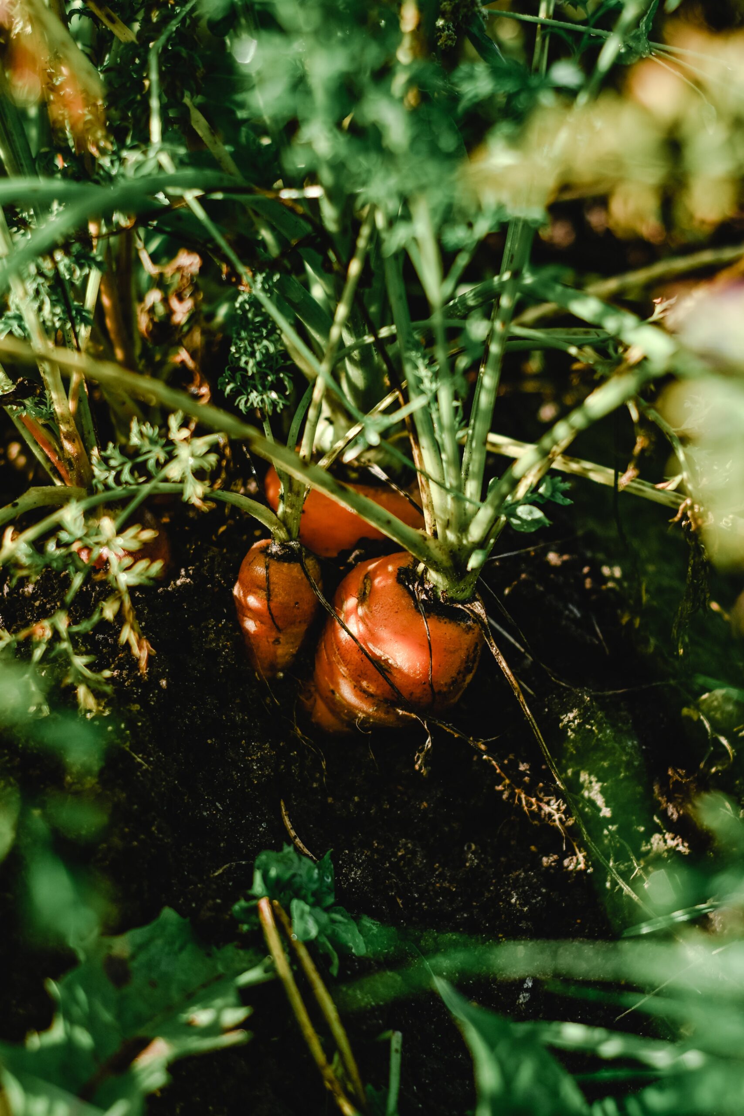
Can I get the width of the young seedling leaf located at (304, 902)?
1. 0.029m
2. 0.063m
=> 1. 0.029m
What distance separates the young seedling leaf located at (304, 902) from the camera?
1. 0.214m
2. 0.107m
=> 1. 0.214m
